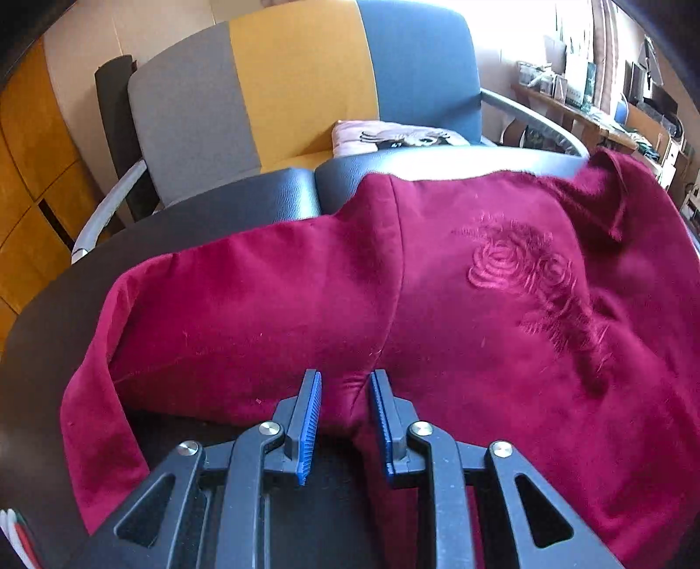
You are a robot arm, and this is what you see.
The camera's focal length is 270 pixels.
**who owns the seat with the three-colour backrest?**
Can't tell who owns it from a photo.

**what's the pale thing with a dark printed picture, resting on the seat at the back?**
a printed cushion

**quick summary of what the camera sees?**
A dark red long-sleeved garment with a floral design is spread over a black surface in front of the gripper, with a grey, yellow and blue seat behind it.

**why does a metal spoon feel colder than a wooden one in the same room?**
Metal conducts heat away from your hand faster than wood does.

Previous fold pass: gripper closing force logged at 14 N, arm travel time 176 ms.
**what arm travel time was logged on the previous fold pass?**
176 ms

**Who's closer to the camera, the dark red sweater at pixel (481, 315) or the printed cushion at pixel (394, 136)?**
The dark red sweater.

